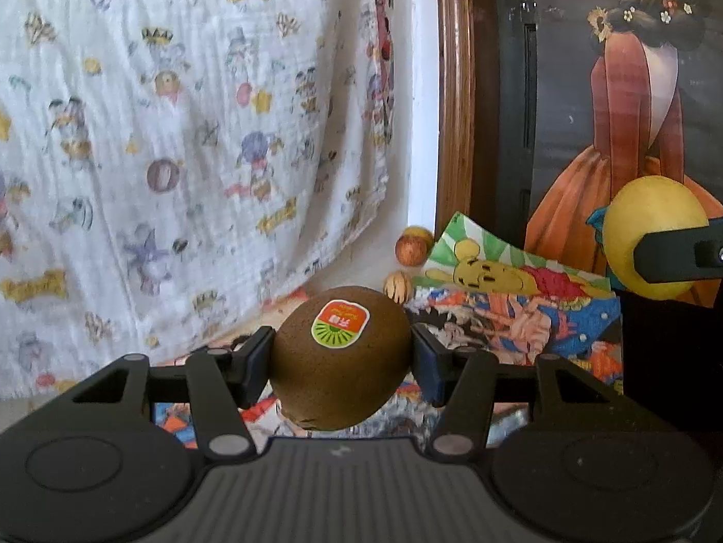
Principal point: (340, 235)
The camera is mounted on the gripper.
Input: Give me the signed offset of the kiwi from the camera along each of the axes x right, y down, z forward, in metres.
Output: (-0.002, 0.044, 0.119)
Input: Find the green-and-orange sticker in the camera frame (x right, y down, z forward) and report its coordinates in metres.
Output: (-0.001, 0.029, 0.129)
